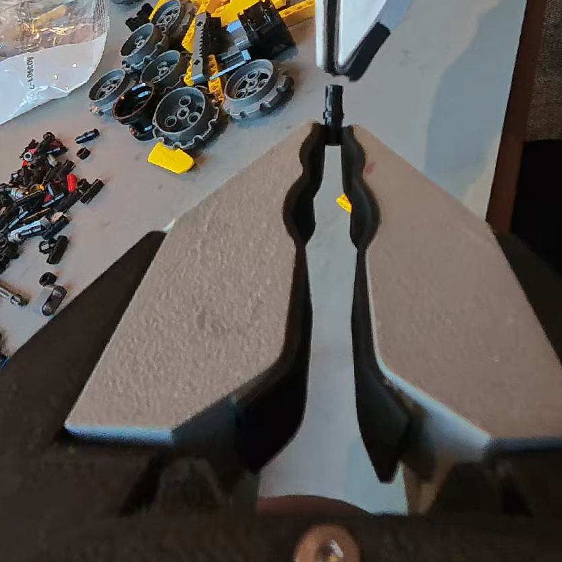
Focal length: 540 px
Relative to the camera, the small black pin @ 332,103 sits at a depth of 13.4 centimetres.
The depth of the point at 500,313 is 7.9 centimetres.
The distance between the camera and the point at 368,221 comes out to 9.9 centimetres.
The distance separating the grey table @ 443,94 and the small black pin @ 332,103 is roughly 11.3 centimetres.
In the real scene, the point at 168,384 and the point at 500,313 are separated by 4.7 centimetres, point to point.
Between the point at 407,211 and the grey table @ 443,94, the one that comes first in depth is the point at 407,211.
